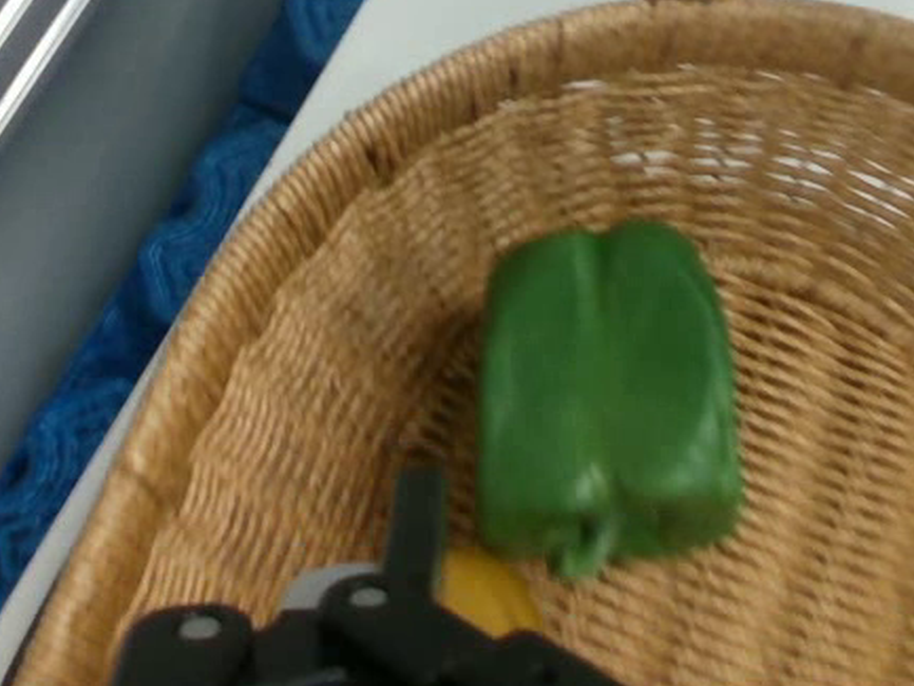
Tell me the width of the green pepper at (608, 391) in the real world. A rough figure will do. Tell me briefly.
Close to 6 cm.
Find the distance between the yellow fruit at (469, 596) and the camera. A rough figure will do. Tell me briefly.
Somewhere near 29 cm.
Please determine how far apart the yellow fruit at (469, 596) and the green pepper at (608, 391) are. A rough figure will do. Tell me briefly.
Estimated: 6 cm.
